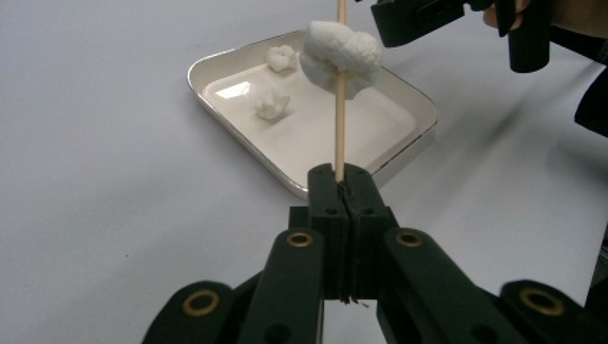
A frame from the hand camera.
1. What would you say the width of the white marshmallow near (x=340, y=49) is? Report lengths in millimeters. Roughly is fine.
28
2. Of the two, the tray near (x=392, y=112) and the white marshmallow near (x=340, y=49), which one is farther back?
tray
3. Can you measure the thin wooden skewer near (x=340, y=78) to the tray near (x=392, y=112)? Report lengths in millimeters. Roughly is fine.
153
